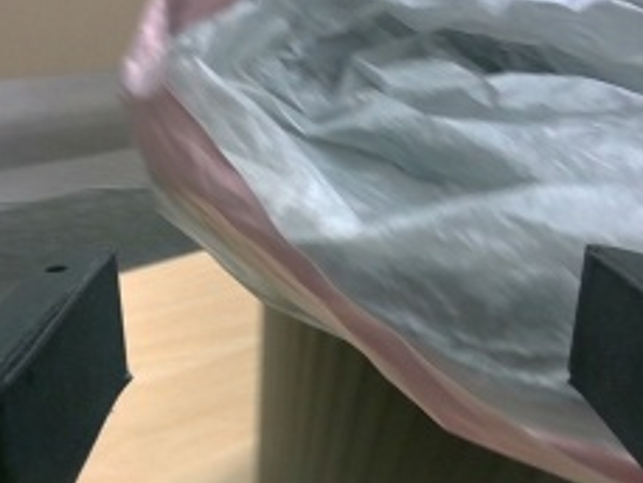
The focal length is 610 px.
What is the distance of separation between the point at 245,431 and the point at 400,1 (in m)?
0.299

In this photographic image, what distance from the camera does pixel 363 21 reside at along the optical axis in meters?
0.215

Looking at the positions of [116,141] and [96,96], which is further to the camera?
[96,96]

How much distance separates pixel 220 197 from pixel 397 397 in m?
0.080

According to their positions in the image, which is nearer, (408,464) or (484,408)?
(484,408)

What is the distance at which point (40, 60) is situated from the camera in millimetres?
1484

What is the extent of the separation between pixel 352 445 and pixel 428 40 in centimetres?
14.4

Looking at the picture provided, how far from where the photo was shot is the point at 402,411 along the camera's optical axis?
18.4cm

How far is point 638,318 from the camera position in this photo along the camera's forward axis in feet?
0.279

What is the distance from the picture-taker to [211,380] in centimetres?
43.9

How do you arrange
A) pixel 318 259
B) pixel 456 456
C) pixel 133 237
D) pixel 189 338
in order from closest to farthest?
1. pixel 318 259
2. pixel 456 456
3. pixel 189 338
4. pixel 133 237

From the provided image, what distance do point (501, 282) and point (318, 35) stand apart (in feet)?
0.402

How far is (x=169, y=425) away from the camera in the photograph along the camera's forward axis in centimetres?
40.4

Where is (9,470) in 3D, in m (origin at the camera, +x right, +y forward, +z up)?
(-0.035, 0.066, -0.025)

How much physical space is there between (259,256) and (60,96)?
7.295 feet

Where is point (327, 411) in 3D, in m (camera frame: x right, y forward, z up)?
(0.002, 0.214, -0.059)

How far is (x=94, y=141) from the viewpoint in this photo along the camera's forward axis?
190.5 centimetres

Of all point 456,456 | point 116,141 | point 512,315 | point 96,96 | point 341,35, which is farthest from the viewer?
point 96,96

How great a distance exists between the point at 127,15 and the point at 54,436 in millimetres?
1651

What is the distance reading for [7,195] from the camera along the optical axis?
5.282 ft

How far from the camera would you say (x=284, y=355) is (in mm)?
231

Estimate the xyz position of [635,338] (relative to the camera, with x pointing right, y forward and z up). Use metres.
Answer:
(0.043, 0.086, -0.013)

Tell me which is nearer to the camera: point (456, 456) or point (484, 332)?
point (484, 332)
